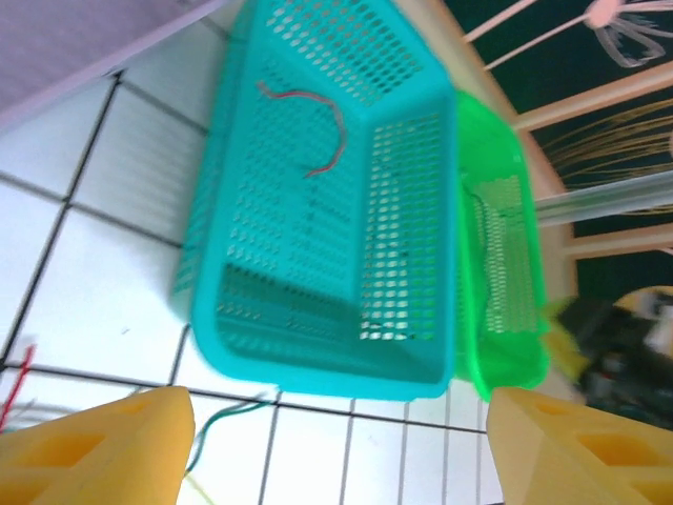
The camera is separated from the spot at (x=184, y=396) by 91 millimetres.
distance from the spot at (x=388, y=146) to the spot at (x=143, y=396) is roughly 436 millimetres
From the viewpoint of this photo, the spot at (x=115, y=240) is 278 millimetres away.
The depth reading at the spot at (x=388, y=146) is 480 millimetres.
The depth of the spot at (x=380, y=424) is 454 millimetres.
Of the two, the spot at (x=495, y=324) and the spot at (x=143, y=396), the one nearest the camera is the spot at (x=143, y=396).
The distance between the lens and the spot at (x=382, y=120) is 494 millimetres.
